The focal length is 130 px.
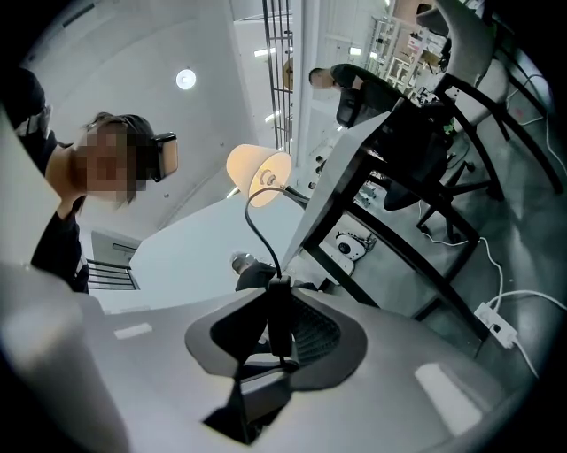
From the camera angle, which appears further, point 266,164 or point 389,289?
point 389,289

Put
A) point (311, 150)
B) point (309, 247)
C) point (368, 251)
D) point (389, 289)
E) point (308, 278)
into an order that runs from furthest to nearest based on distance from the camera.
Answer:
1. point (311, 150)
2. point (308, 278)
3. point (368, 251)
4. point (389, 289)
5. point (309, 247)

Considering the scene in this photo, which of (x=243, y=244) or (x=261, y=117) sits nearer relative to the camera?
(x=243, y=244)

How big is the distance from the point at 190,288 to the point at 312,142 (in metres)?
4.781

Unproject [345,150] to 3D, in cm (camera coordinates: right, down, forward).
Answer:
(5.3, -5.9, 9.4)

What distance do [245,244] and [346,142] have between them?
2274 mm

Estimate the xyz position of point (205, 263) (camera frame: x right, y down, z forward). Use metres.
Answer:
(-1.309, 0.692, 2.087)

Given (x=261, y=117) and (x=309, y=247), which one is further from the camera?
(x=261, y=117)

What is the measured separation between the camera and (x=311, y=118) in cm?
279.8

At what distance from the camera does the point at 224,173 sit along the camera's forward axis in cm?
528.5

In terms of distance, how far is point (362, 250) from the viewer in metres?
1.487

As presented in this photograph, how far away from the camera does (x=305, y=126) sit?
9.913 ft

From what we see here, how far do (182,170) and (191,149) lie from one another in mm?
787

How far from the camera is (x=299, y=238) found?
0.191 metres

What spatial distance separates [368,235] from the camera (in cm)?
161.4

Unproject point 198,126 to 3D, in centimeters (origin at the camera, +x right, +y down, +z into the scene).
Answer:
(-257.7, -306.9, 327.2)

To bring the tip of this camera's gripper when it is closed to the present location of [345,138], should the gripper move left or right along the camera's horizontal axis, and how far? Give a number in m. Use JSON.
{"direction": "right", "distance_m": 0.057}

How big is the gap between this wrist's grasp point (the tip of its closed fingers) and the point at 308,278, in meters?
1.935

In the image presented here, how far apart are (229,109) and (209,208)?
11.854 ft

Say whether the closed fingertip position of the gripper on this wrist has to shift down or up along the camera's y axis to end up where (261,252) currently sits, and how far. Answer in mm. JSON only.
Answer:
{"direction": "down", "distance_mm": 429}

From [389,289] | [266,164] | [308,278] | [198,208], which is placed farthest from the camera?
[198,208]

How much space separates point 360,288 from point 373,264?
0.948m

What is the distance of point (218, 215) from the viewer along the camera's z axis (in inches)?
97.94

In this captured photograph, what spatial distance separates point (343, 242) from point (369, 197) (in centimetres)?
191.8

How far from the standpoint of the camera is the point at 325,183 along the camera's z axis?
0.110m

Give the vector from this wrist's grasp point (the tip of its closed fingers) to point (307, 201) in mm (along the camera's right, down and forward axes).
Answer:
(84, -116, 268)

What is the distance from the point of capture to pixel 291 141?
404.5 centimetres
